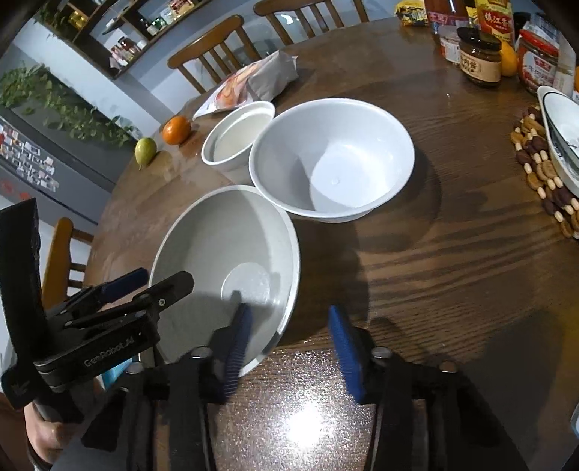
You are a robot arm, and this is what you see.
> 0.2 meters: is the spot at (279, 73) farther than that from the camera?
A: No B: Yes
B: Yes
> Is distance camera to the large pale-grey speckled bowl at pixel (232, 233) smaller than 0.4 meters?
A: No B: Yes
B: Yes
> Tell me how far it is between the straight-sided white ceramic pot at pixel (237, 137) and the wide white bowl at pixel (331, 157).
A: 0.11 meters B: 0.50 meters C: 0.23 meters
A: 0.11 meters
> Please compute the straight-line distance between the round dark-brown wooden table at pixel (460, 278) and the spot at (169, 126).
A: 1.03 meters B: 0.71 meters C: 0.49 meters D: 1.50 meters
C: 0.49 meters
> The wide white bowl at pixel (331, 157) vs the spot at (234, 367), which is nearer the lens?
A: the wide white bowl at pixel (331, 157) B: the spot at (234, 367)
B: the spot at (234, 367)
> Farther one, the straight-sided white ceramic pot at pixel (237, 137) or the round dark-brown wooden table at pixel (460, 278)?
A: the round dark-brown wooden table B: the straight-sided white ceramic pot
B: the straight-sided white ceramic pot
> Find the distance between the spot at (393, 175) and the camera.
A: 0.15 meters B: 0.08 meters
A: 0.15 meters
